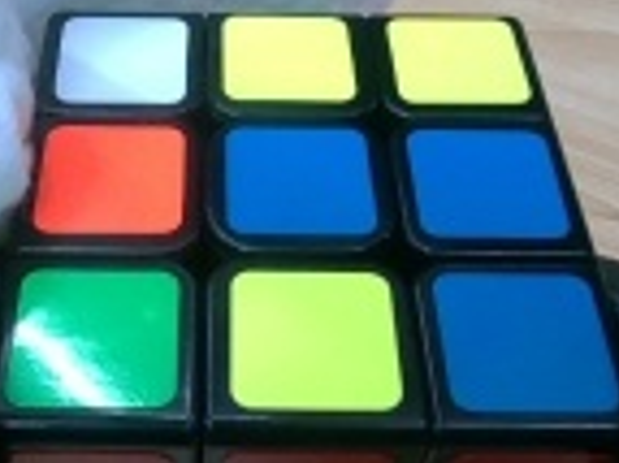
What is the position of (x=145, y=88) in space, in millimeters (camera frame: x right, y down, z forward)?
(-16, -14, 90)

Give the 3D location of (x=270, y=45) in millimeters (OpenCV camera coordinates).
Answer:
(-4, -19, 95)

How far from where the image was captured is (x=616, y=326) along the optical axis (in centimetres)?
7.9

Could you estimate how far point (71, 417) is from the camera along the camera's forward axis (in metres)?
0.07

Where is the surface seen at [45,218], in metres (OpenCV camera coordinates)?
(-0.023, -0.001, 0.079)

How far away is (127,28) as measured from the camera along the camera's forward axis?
0.314 ft

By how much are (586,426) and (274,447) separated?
23 millimetres

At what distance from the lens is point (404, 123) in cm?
9.0

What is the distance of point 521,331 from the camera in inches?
3.00

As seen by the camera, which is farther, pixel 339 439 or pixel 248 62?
pixel 248 62

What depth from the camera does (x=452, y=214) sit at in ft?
0.27

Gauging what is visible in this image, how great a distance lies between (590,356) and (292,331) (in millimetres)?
23

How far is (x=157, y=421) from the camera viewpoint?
6.8 centimetres

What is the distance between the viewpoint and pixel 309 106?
3.56 inches

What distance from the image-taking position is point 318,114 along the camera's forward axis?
0.09 metres

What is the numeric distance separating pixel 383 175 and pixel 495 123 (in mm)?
13

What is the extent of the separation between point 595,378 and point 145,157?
42 millimetres
